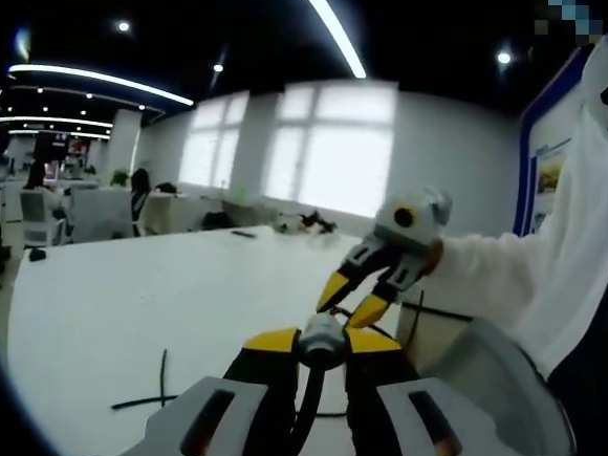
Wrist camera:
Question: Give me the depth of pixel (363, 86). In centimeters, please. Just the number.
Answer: 214.9

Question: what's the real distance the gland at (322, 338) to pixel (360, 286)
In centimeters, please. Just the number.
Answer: 84.2

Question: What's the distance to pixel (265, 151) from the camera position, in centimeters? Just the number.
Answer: 275.6

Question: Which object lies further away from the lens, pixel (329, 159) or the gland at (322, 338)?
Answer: pixel (329, 159)

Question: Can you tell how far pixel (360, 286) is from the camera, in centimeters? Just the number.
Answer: 87.9

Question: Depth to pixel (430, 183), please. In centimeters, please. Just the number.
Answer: 195.3

